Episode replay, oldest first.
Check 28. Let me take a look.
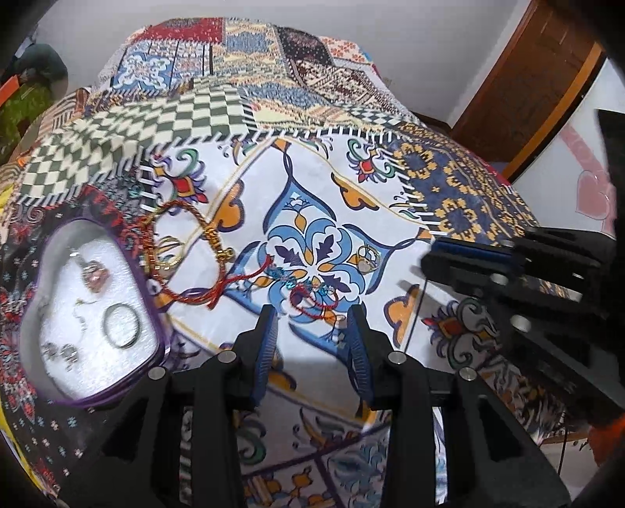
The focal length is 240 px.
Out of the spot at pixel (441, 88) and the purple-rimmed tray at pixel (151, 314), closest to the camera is the purple-rimmed tray at pixel (151, 314).
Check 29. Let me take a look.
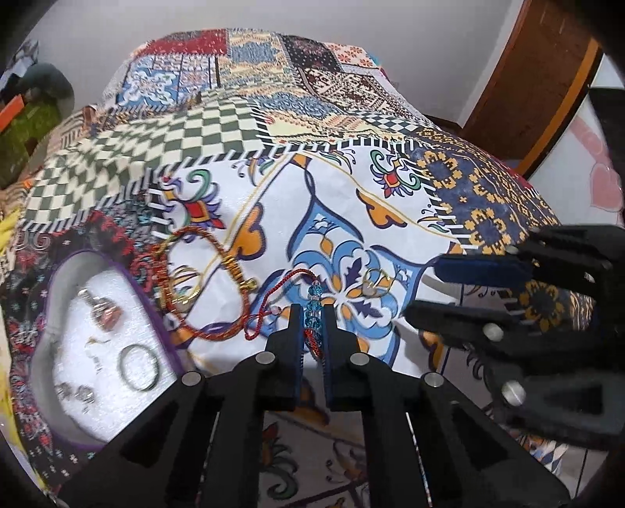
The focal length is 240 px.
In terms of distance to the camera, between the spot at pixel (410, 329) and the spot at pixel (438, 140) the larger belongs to the spot at pixel (438, 140).
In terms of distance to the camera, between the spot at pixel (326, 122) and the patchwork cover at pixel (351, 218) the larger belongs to the spot at pixel (326, 122).
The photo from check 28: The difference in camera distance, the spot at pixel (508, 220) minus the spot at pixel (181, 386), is 111mm.
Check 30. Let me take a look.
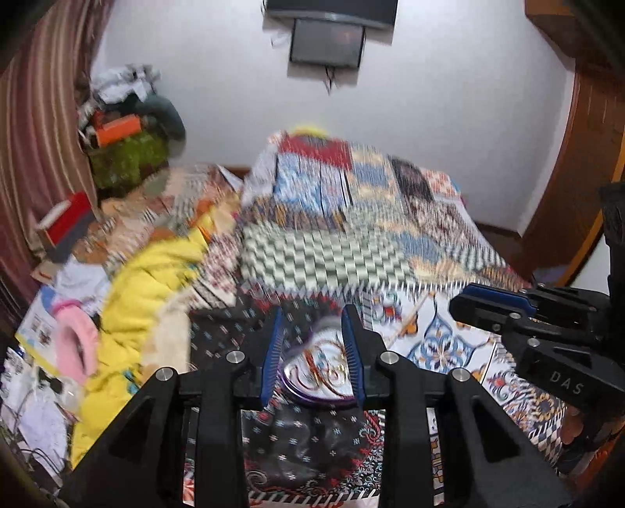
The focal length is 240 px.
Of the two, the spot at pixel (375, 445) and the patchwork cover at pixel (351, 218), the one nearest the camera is the spot at pixel (375, 445).
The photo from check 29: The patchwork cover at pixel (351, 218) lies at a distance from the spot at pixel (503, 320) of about 105mm.
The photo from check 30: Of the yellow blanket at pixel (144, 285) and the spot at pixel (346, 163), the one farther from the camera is the spot at pixel (346, 163).
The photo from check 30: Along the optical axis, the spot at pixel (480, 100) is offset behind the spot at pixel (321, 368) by 876mm.
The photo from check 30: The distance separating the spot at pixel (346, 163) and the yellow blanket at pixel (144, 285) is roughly 662mm.
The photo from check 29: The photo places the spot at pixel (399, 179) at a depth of 171mm.
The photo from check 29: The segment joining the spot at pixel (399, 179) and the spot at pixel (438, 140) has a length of 132mm.
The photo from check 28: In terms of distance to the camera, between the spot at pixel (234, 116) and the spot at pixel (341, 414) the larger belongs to the spot at pixel (234, 116).
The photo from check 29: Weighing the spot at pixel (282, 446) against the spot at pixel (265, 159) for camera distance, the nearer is the spot at pixel (282, 446).
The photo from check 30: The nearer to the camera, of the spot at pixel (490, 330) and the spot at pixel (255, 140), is the spot at pixel (490, 330).
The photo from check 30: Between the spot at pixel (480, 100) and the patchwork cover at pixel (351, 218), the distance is 1523mm.
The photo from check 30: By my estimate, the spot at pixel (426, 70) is 1039mm from the camera.
